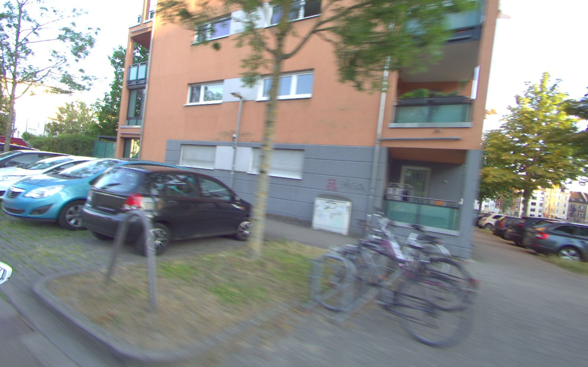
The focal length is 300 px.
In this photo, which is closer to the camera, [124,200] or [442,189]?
[124,200]

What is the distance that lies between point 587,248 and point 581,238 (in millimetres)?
359

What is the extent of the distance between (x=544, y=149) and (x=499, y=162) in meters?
3.39

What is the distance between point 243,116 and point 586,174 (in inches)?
778

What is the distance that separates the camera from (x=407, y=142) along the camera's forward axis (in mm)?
8800

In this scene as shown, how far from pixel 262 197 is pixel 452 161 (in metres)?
8.32

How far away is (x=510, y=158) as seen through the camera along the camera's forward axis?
18.8 m

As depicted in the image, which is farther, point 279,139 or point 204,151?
point 204,151

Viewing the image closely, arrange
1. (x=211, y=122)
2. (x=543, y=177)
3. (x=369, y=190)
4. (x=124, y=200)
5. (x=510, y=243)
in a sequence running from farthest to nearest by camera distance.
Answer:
1. (x=543, y=177)
2. (x=510, y=243)
3. (x=211, y=122)
4. (x=369, y=190)
5. (x=124, y=200)

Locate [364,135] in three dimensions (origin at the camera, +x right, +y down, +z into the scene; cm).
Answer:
(218, -173, 954)

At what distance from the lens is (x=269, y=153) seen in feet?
15.5

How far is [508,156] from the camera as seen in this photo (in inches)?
859

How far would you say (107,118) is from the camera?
23419mm

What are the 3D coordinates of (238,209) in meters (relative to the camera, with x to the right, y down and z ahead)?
(-1.32, 0.38, 6.94)

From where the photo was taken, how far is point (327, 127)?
10.3 m

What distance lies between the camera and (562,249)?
35.0 ft

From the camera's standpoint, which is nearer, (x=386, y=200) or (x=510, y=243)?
(x=386, y=200)

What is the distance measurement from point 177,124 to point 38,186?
9.31 metres

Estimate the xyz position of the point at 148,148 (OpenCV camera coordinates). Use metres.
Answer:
(-7.75, -2.22, 15.92)

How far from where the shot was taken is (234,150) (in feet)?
41.3

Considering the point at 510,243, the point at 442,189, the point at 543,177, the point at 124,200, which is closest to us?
the point at 124,200

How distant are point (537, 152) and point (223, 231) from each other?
71.0ft

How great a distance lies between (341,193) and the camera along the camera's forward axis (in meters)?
9.85
